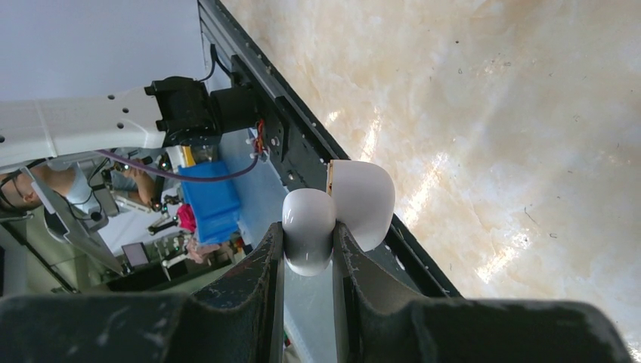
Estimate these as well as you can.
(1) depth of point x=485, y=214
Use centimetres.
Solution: 20.3 cm, roughly.
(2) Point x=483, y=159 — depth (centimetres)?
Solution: Its depth is about 19.3 cm.
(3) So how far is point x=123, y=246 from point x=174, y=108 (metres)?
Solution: Close to 3.623 m.
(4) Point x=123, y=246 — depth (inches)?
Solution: About 134.3 in from the camera.
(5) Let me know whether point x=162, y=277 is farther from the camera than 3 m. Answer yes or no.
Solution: Yes.
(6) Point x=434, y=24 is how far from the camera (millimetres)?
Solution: Somewhere near 195 mm.
